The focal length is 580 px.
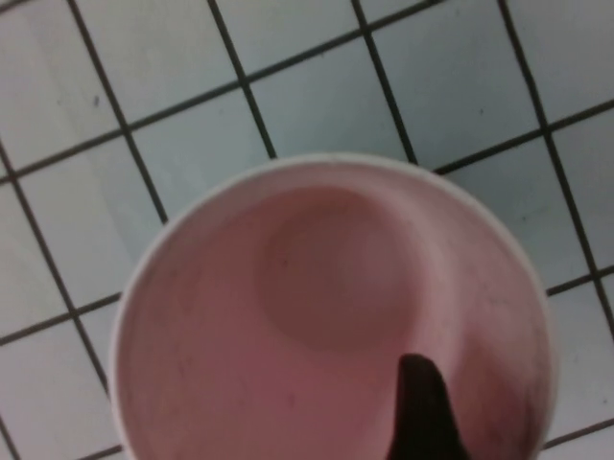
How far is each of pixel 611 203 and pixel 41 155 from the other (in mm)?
186

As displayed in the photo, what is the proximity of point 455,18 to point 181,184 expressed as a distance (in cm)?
10.2

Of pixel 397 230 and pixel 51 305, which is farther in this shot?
pixel 51 305

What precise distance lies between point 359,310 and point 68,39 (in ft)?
0.424

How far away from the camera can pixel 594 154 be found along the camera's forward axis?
0.606ft

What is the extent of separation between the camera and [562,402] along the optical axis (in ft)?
0.640

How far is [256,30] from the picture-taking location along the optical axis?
0.615ft

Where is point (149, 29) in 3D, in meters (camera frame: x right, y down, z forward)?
(-0.049, -0.068, 0.189)

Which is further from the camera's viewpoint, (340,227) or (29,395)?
(29,395)

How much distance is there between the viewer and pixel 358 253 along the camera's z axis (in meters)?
0.182

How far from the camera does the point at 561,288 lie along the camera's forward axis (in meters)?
0.190

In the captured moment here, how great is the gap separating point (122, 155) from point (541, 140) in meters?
0.136

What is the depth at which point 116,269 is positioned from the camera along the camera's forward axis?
198mm

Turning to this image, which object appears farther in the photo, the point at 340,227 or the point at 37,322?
the point at 37,322

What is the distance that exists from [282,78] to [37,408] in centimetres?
14.2

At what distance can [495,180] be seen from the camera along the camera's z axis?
0.615 feet

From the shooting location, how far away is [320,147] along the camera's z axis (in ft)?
0.623

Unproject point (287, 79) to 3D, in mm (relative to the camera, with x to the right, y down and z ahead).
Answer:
(-4, -52, 188)

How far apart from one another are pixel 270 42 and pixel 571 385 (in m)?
0.150

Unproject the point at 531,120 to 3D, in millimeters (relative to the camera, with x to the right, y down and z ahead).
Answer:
(74, -37, 185)

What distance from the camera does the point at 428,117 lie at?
187 mm
